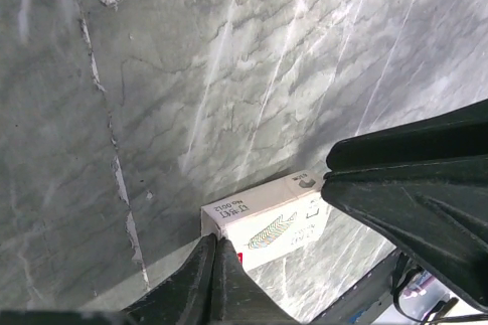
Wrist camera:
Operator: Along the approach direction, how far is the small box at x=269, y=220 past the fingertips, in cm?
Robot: 1.0 centimeters from the fingertips.
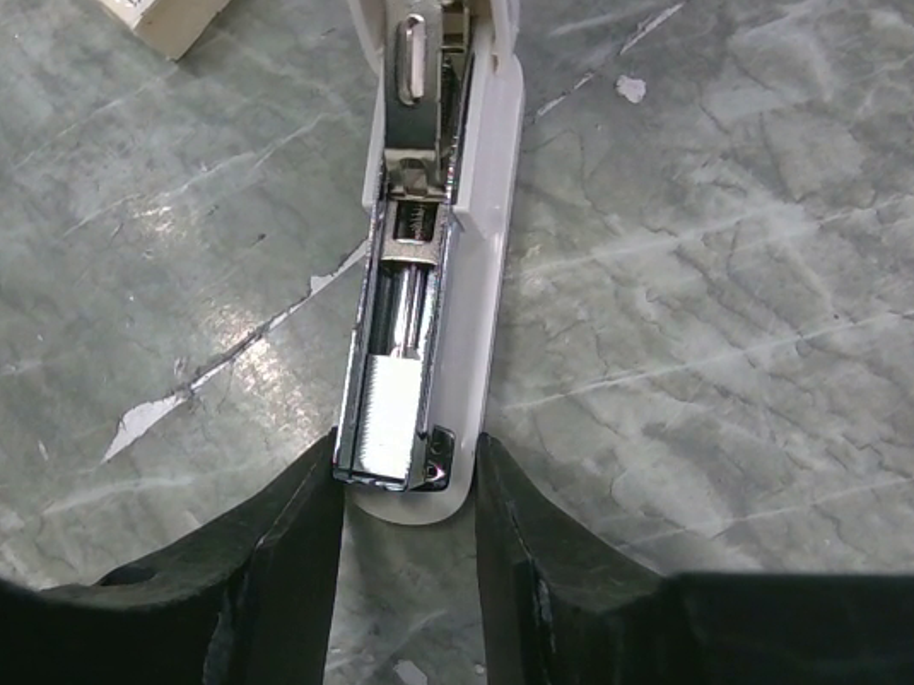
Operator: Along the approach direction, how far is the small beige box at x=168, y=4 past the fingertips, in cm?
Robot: 8.1 centimeters from the fingertips.
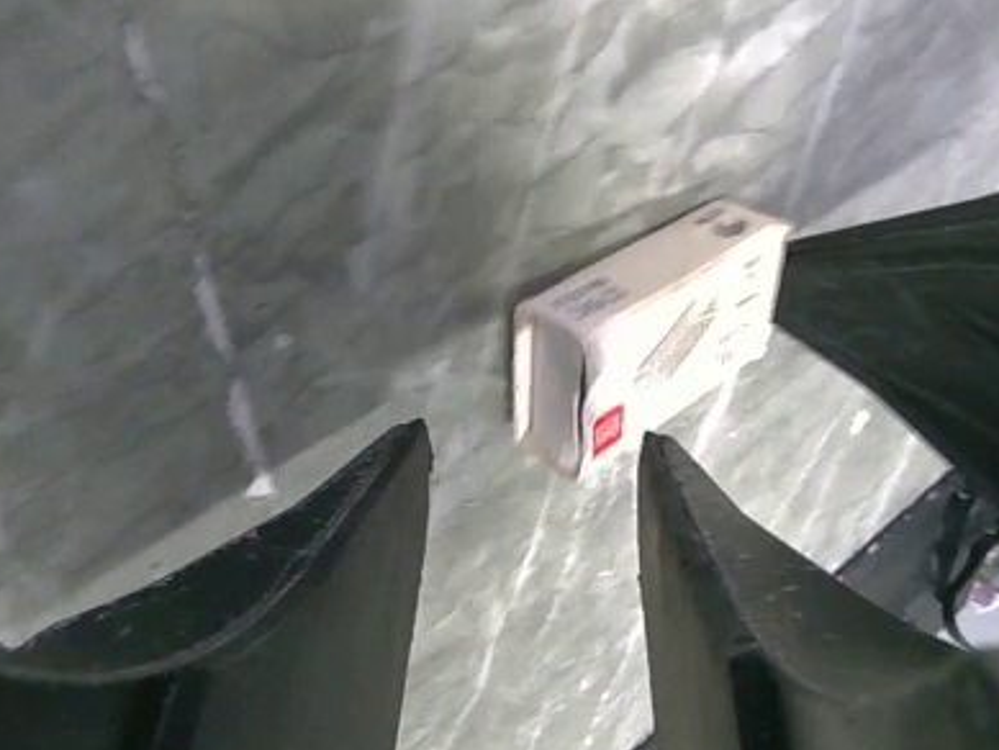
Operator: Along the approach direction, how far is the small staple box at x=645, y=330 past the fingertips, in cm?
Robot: 2.9 centimeters from the fingertips.
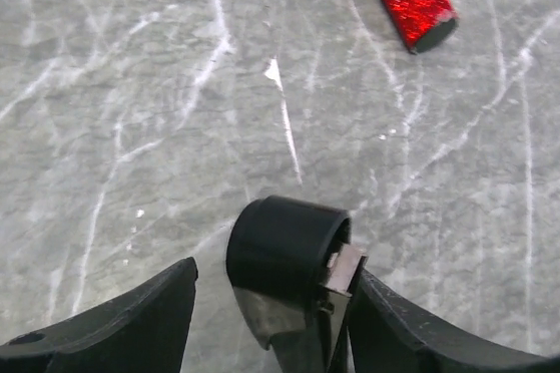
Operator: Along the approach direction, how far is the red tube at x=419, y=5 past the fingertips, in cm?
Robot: 23.0 centimeters from the fingertips.
